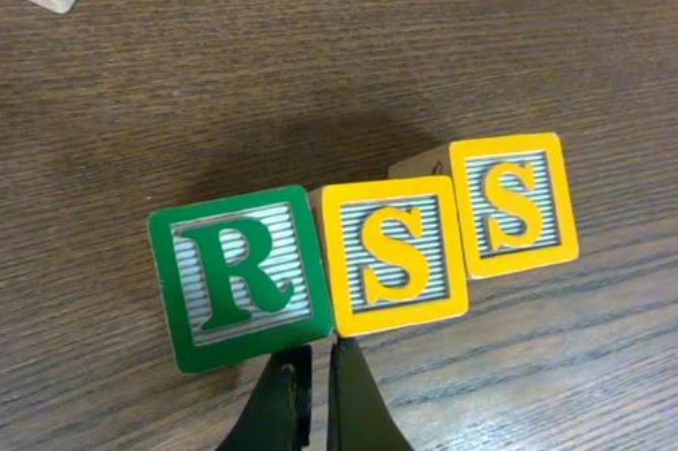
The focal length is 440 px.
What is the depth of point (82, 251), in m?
0.103
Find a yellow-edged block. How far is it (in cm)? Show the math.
Pixel: (388, 224)
Edge pixels: (380, 183), (403, 325)
Apparent span = √((403 − 380)² + (325 − 183)²) = 144 px
Real span ≈ 2.9 cm
Distance = focal length × real span / apparent span = 440 × 2.9 / 144 = 8.9 cm
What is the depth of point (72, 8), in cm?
10.8
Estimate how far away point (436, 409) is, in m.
0.122
